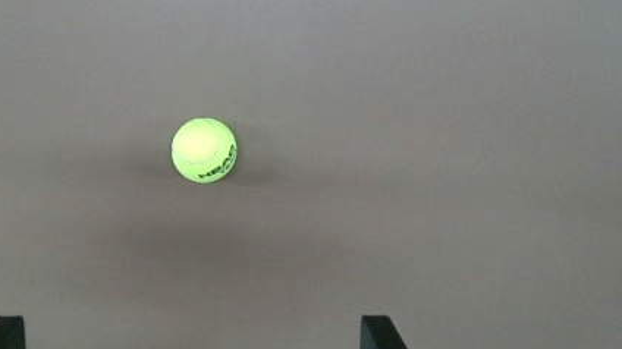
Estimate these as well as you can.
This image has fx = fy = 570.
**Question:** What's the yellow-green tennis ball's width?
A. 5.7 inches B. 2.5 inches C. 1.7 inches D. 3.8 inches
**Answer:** B

